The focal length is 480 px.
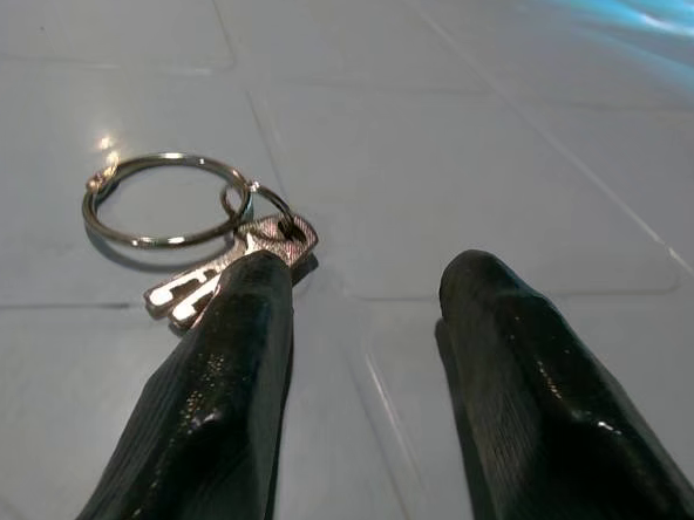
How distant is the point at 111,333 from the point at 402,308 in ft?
0.22

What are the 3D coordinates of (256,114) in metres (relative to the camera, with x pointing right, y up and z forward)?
(-0.033, 0.053, 0.170)

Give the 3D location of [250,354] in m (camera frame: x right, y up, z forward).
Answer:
(-0.015, -0.014, 0.071)

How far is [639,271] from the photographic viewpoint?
0.14m

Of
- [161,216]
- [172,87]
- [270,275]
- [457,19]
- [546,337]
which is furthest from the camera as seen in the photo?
[457,19]

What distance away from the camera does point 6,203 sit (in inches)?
4.82

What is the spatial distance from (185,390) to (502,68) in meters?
0.23

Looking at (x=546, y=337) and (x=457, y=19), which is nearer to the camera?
(x=546, y=337)

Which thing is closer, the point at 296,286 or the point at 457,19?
the point at 296,286

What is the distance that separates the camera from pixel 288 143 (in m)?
0.16

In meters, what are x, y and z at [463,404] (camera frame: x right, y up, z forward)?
(0.025, -0.031, 0.101)

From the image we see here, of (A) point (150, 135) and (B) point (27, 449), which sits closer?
(B) point (27, 449)

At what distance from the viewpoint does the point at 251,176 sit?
14.5 centimetres

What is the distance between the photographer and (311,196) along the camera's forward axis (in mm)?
144

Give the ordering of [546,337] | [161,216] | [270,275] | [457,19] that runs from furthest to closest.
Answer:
[457,19], [161,216], [270,275], [546,337]

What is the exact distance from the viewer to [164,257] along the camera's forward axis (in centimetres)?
11.9

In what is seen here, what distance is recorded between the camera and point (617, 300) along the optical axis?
13.4 cm

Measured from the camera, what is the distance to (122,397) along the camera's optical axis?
92mm

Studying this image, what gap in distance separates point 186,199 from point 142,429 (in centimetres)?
8.4

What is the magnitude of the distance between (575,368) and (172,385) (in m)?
0.06

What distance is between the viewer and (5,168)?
131 millimetres

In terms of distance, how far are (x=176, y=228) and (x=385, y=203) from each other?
6.2 centimetres

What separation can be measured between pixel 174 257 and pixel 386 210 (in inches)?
2.49
